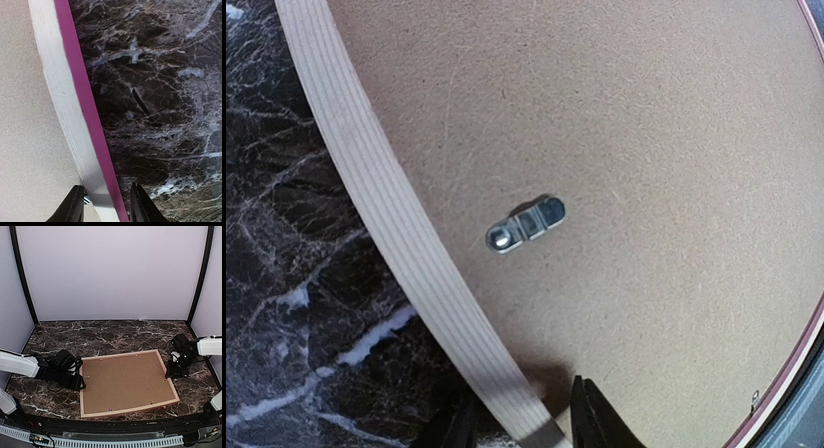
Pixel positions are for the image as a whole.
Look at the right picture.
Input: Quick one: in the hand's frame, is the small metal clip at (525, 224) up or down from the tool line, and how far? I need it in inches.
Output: I'd say 1.9 in up.
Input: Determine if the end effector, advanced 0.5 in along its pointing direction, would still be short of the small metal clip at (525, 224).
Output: yes
